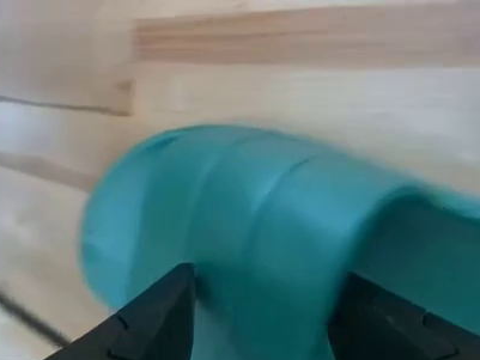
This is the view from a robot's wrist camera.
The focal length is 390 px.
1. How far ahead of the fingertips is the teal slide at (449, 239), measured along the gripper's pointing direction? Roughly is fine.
Approximately 1 cm.
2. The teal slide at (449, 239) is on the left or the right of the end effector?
Right.
